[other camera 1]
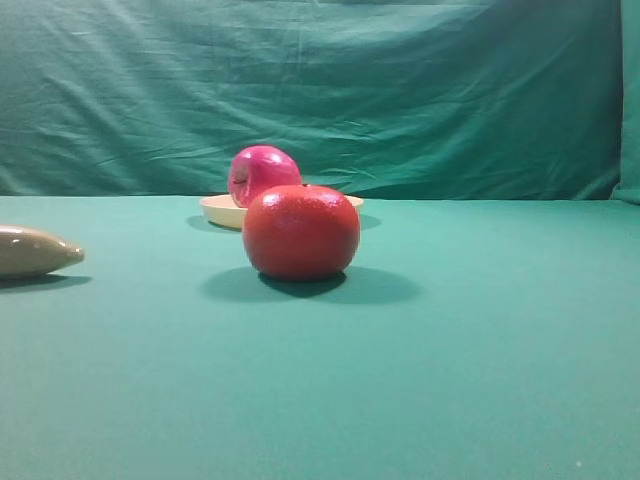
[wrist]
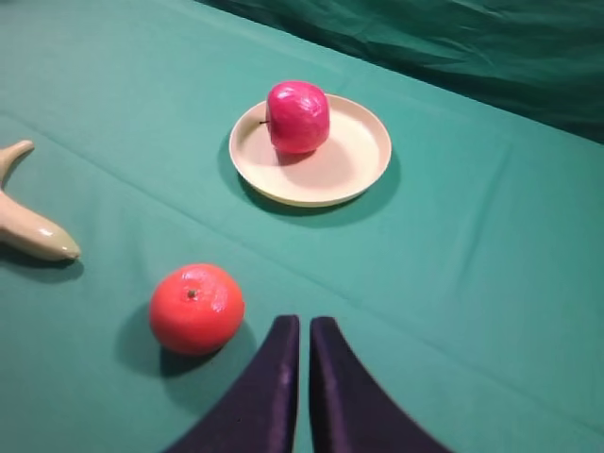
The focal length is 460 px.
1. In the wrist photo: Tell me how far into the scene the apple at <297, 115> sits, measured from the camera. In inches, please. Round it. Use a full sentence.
The apple at <297, 115> has a depth from the camera of 19in.
